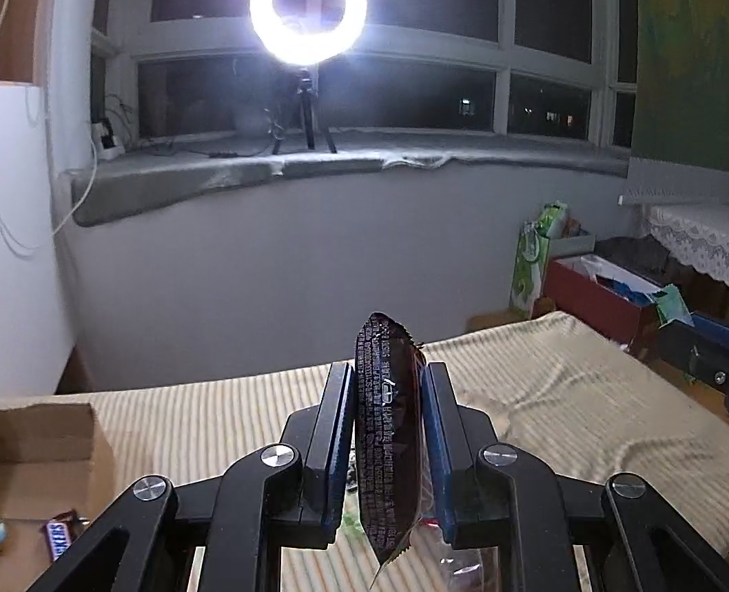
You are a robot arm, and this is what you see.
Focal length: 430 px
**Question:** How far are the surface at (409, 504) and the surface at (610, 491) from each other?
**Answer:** 5 centimetres

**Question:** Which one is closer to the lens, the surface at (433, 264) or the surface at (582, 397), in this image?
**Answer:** The surface at (582, 397)

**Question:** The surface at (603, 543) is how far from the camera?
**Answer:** 6 centimetres

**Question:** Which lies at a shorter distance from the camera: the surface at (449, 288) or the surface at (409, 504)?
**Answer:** The surface at (409, 504)

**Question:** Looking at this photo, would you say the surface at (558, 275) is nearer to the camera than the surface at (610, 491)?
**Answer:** No

